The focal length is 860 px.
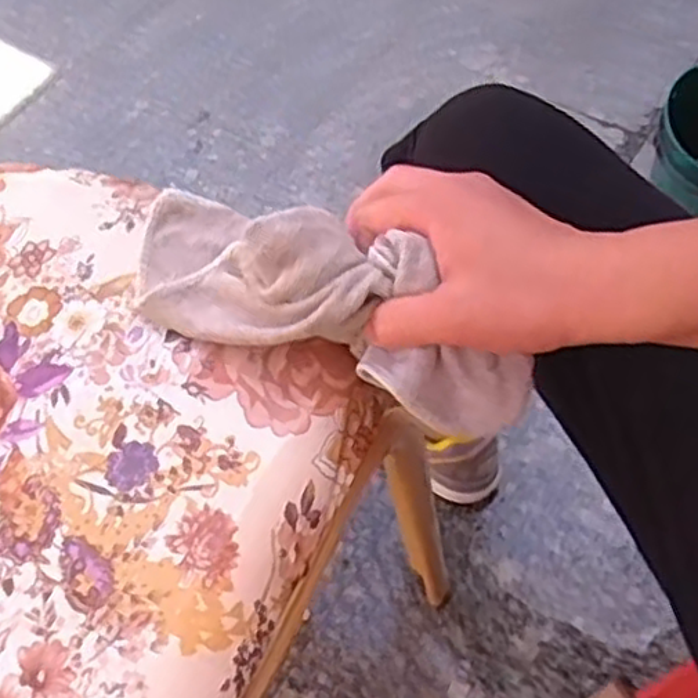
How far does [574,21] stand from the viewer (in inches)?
50.04

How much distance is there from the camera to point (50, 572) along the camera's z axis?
0.35m

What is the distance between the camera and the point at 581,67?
1.21m

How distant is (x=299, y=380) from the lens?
1.308ft

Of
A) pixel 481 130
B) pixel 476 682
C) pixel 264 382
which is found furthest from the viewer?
pixel 476 682

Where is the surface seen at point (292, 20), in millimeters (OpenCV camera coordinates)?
(-88, -511, 1317)

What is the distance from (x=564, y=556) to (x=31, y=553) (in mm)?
638

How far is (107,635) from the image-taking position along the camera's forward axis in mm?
339

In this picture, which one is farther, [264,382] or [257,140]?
[257,140]

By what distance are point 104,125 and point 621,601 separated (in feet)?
2.99

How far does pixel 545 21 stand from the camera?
1.28m

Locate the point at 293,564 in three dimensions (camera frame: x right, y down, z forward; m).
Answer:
(-0.024, 0.092, 0.375)

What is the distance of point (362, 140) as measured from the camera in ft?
3.82

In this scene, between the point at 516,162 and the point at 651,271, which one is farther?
the point at 516,162

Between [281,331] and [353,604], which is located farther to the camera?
[353,604]

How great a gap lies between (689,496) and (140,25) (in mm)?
1171

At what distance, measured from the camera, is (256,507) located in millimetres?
368

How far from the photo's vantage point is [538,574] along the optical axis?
86.6 centimetres

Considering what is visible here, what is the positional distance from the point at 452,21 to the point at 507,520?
0.78m

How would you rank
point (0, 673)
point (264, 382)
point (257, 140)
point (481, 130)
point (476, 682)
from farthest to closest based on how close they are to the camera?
point (257, 140), point (476, 682), point (481, 130), point (264, 382), point (0, 673)

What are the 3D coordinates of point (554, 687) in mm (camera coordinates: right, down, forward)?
(189, 310, 809)

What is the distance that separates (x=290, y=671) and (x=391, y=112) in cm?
73.6

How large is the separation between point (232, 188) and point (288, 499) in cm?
82.2
